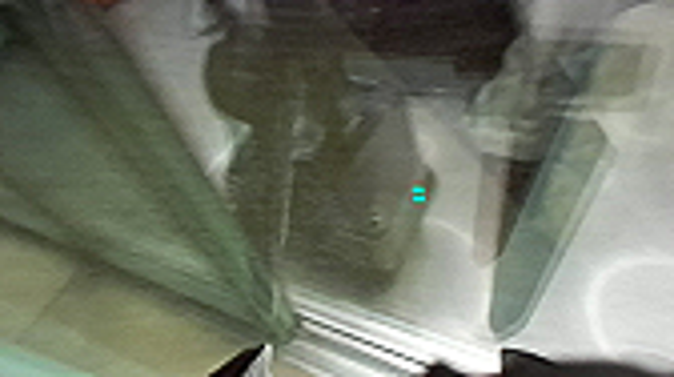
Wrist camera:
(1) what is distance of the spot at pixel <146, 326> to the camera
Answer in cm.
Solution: 117.2 centimetres.
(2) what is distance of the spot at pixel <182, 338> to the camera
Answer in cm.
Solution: 114.5 centimetres.
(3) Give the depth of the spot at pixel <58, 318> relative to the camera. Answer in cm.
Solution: 121.0 centimetres.
